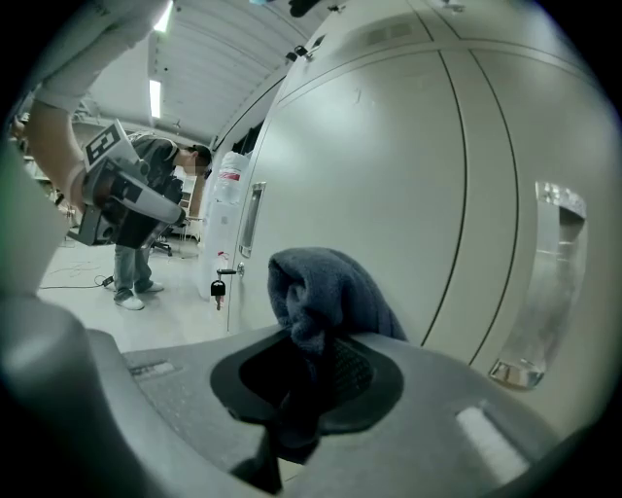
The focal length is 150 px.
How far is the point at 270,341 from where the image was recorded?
72 mm

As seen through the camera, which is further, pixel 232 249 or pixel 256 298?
pixel 232 249

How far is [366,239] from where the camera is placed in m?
0.092

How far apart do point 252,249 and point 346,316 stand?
0.504 feet

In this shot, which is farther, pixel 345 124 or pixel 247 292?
pixel 247 292

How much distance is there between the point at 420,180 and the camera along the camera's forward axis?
71 millimetres

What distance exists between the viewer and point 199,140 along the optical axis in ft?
9.532

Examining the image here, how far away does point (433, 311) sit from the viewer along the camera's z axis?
0.202 feet

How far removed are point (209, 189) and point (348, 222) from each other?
4046 millimetres

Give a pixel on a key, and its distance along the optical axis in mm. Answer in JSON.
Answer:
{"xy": [219, 287], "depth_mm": 193}

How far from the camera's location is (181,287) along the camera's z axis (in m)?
1.176

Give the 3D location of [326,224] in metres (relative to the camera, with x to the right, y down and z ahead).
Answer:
(0.011, -0.019, 0.114)

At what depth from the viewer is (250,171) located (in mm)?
228

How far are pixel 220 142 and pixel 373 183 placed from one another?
4713 millimetres

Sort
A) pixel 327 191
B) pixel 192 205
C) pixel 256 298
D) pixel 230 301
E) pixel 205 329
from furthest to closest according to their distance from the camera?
1. pixel 192 205
2. pixel 205 329
3. pixel 230 301
4. pixel 256 298
5. pixel 327 191

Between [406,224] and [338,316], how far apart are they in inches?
2.65

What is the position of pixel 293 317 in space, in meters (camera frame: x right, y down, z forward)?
(-0.012, 0.044, 0.087)

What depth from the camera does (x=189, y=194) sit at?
3.253 metres
